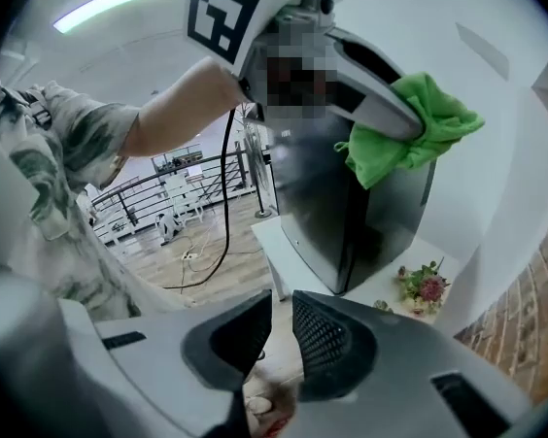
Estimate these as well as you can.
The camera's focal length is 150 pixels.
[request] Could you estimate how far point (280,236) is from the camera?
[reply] I'd say 0.672 m.
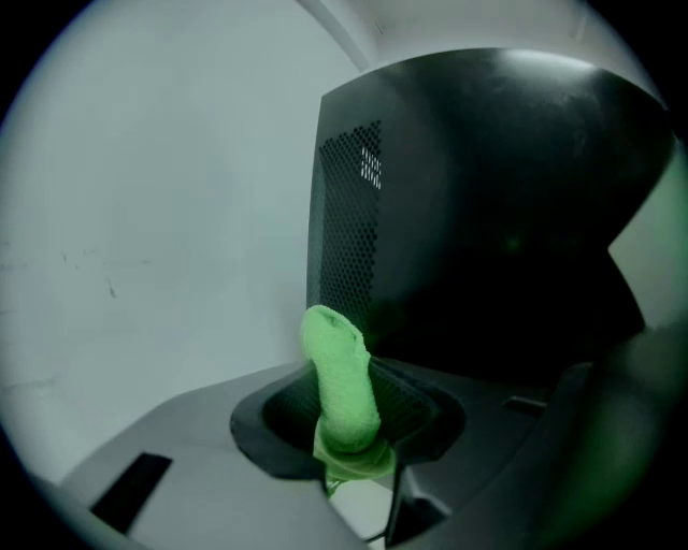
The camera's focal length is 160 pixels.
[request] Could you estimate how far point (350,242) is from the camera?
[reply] I'd say 0.122 m.
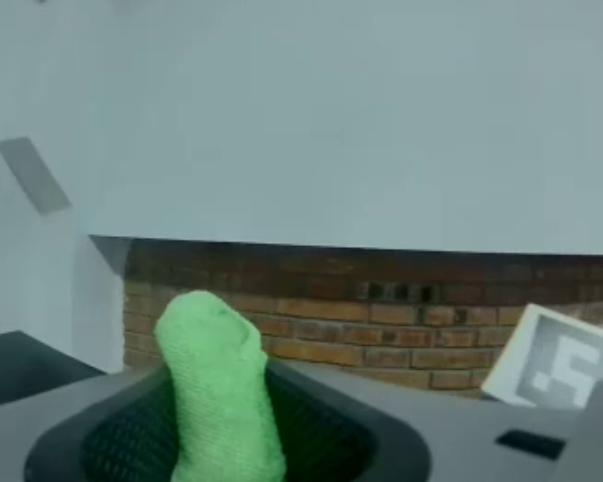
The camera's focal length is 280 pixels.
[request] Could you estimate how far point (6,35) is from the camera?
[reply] I'd say 0.337 m.
